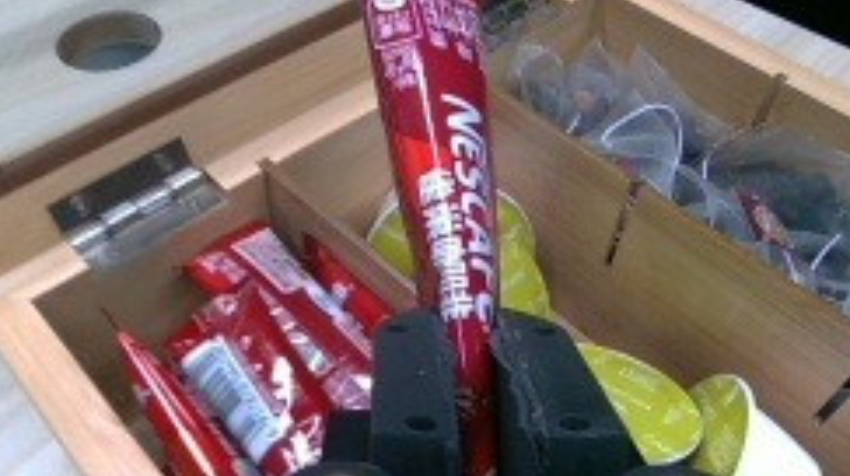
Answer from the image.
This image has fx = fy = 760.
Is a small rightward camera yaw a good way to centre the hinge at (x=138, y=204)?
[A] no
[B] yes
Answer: A
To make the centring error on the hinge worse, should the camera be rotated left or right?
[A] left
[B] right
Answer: B
